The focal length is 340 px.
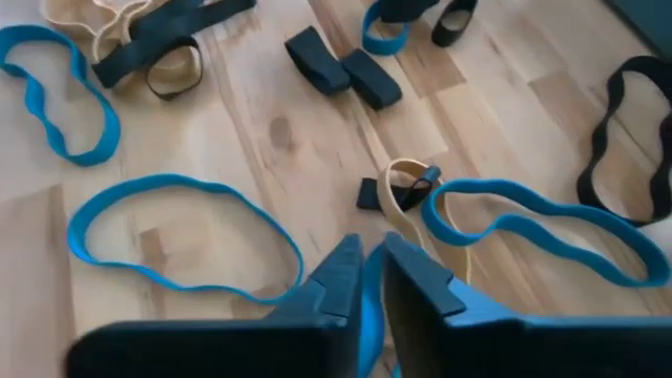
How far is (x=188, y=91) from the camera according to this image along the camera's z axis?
26.5cm

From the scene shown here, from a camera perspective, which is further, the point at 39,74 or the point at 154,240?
the point at 39,74

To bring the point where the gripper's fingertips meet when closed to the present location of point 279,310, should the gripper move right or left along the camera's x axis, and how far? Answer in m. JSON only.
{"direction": "left", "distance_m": 0.022}

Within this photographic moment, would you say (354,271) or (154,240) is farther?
(154,240)

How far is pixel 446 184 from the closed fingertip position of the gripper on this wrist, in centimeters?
11.4

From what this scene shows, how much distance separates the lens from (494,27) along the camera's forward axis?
0.29 metres

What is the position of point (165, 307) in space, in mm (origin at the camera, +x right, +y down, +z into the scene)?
(-107, 71, 204)

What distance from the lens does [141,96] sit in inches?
10.36

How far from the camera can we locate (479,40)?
11.34 inches

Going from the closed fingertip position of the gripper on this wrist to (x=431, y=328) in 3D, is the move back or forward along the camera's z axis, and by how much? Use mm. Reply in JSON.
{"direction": "back", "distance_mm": 47}

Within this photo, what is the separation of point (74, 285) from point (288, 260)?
133mm

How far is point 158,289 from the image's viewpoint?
20.8 centimetres

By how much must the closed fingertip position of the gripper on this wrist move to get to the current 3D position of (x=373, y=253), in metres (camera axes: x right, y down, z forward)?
(0.009, 0.021, 0.100)

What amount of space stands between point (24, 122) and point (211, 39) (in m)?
0.15

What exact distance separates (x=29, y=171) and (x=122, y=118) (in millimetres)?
70

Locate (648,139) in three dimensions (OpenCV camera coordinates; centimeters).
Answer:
(22.8, -3.7, 25.1)

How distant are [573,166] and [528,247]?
0.07 metres

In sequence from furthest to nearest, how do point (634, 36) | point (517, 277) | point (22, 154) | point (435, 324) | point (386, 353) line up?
point (634, 36), point (22, 154), point (517, 277), point (386, 353), point (435, 324)

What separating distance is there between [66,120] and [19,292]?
125 mm

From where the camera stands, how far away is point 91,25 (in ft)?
0.95

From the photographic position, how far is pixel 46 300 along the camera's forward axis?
205 millimetres

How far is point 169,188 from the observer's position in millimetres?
234

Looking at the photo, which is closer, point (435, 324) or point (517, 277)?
point (435, 324)

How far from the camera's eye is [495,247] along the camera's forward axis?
0.720ft

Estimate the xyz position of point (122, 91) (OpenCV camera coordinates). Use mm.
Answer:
(-172, -76, 264)

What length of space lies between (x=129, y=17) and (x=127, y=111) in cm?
7.2

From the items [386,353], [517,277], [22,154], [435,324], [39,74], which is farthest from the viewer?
[39,74]
